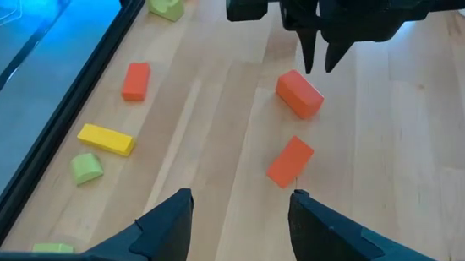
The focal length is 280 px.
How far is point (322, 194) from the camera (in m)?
0.32
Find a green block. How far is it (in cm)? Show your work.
Location: (87, 170)
Edges: (80, 154), (90, 179)
Apparent size = sqrt((90 - 80)**2 + (179 - 154)**2) = 27 px
True size ~ 3.5 cm
Distance from the camera = focal length * true size / apparent size = 280 * 3.5 / 27 = 36.3 cm
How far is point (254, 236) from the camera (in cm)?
30.3
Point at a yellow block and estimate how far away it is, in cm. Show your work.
Location: (98, 136)
Edges: (103, 149), (109, 130)
Apparent size = sqrt((109 - 103)**2 + (149 - 130)**2) = 20 px
True size ~ 2.7 cm
Distance from the camera = focal length * true size / apparent size = 280 * 2.7 / 20 = 37.8 cm
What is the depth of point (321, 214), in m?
0.08
